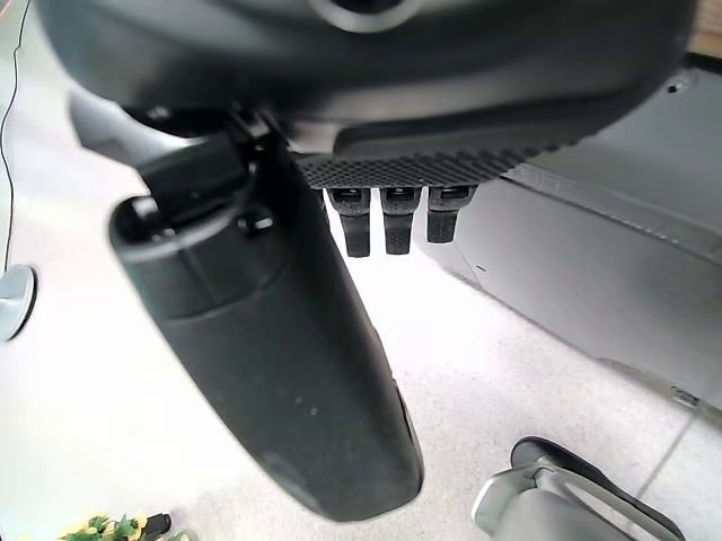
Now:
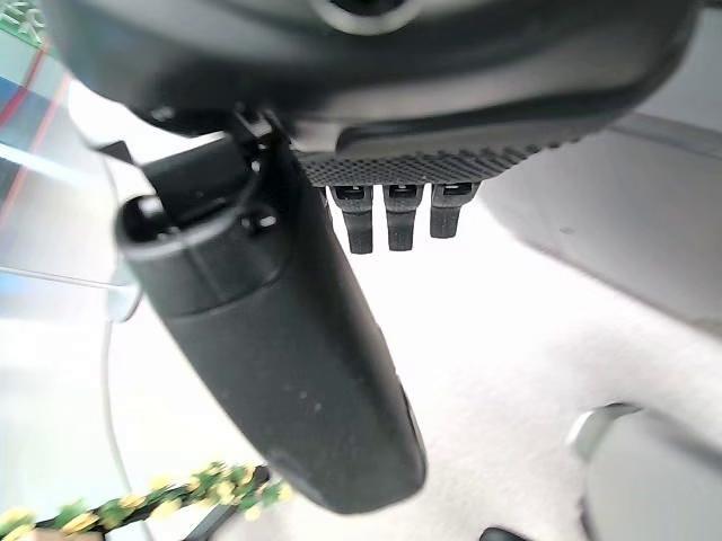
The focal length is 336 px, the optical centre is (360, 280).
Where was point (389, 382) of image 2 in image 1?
on the gripper
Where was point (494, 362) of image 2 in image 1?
[415, 393]
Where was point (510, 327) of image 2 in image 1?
[431, 357]
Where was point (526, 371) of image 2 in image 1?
[445, 403]
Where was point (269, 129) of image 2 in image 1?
on the gripper
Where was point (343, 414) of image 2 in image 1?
on the gripper
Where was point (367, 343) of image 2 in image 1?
on the gripper
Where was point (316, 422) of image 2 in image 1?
on the gripper
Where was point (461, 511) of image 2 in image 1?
out of view
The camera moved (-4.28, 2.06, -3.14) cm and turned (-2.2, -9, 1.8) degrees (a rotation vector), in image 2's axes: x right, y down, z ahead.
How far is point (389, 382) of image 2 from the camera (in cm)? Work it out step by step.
In image 1: it moves with the camera, so can't triangulate
Depth by eye ≈ 8.1 cm
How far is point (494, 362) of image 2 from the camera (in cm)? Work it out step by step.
In image 1: (415, 393)
Lens distortion: small
Corrected for the turn = (415, 393) rotated by (2.2, 9, -1.8) degrees = (474, 380)
Shift in x = 474 − 494 = -20 px
Pixels from centre = 474 − 360 = 114 px
Depth = (focal length × move right − pixels from centre × move ahead) / shift = (336 × (-4.28) − 114 × (-3.14)) / (-20) = (-1438.08 − (-357.96)) / (-20) = -1080.12 / (-20) = 54.0 cm
